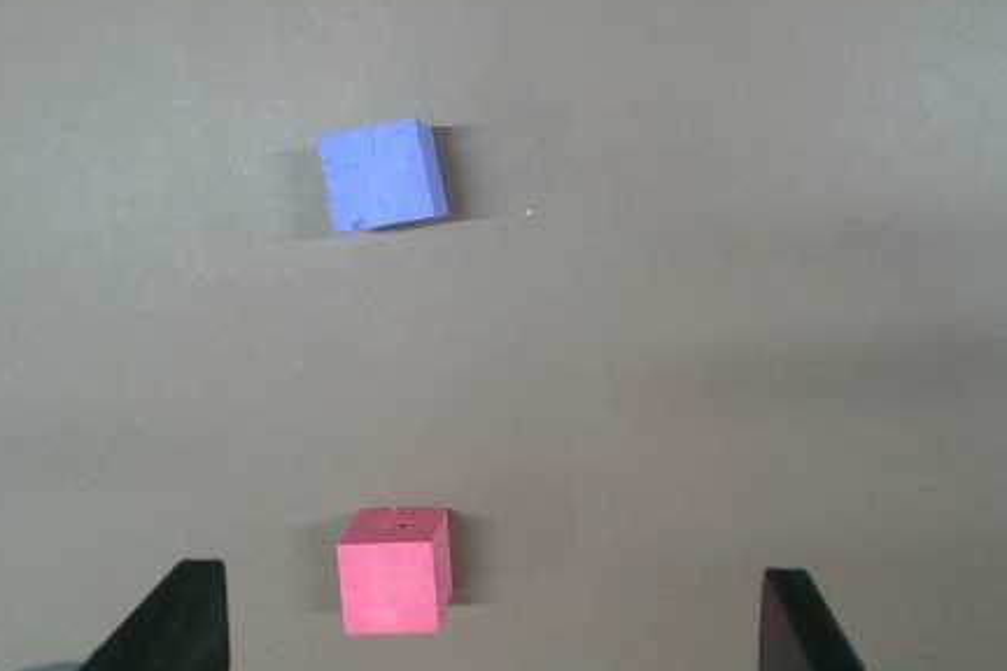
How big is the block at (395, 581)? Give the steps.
Real span: about 7.8 cm
Opposite edges: (395, 509), (395, 632)
Apparent span = 632 - 509 = 123 px
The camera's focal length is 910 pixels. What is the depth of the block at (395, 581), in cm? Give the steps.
Depth = focal length * real span / apparent span = 910 * 7.8 / 123 = 57.7 cm
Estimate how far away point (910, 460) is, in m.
0.597
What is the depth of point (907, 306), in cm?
58.7
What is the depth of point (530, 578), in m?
0.613
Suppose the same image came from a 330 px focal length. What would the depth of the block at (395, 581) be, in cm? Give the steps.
Depth = focal length * real span / apparent span = 330 * 7.8 / 123 = 20.9 cm
